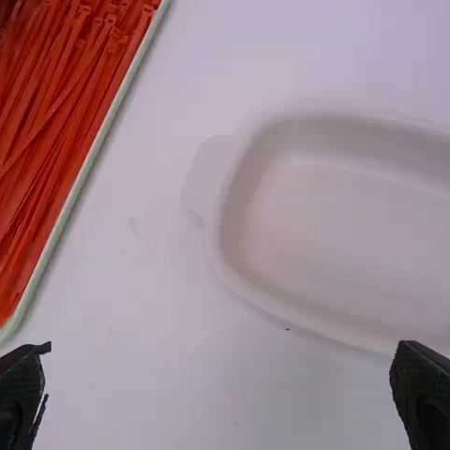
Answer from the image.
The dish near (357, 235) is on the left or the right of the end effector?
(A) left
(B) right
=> (B) right
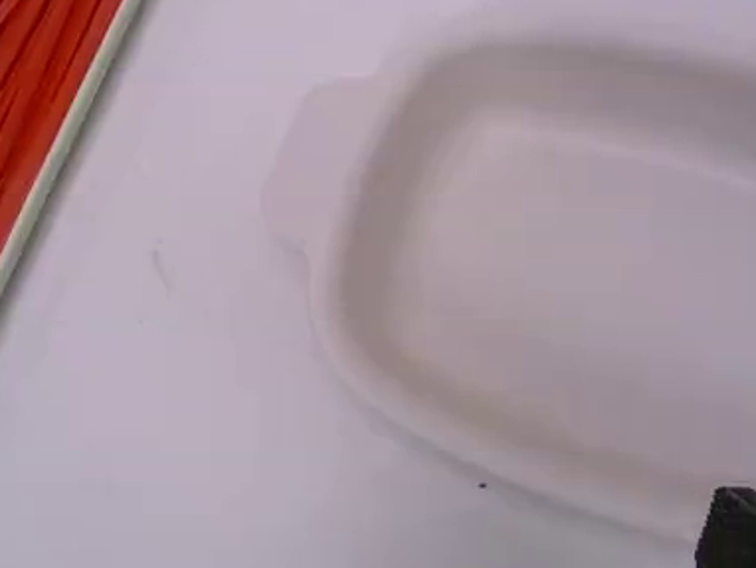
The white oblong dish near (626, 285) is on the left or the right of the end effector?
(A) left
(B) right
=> (B) right
